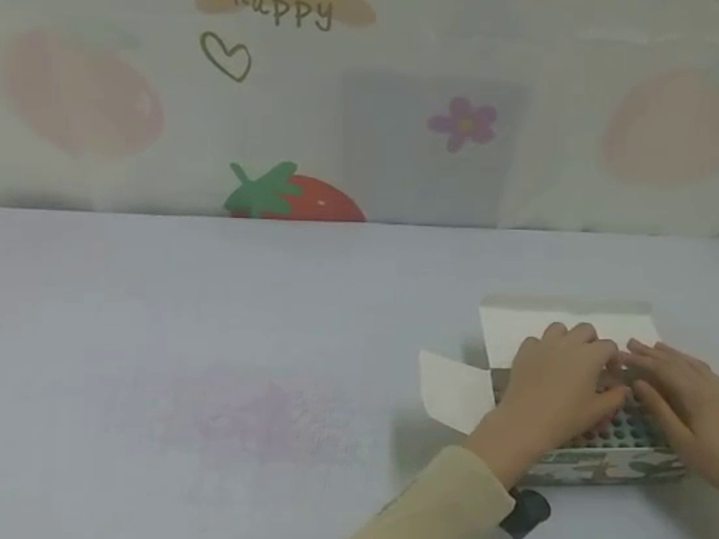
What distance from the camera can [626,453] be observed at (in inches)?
20.90

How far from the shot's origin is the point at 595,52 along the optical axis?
1.964 feet

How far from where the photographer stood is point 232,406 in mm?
619

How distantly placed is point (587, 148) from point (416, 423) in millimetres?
362

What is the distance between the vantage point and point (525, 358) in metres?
0.521

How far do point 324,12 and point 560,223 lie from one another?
0.393 m

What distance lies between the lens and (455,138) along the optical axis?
0.682 metres

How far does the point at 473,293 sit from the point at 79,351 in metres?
0.398

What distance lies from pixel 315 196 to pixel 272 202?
0.167ft

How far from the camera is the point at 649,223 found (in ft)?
2.545

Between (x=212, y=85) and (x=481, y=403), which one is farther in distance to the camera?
(x=212, y=85)

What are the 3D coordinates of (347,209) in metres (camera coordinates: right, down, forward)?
(-0.012, -0.077, 0.774)

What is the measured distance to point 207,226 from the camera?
0.805 m

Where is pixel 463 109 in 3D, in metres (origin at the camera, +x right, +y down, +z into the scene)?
(0.104, -0.178, 0.654)

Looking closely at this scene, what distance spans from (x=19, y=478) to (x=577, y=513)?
0.442 m

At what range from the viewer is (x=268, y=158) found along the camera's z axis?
724mm

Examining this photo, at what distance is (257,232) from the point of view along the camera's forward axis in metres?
0.814

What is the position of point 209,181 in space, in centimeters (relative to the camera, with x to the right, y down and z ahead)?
(-16.6, -11.0, 76.5)

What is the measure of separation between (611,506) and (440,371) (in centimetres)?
19.9
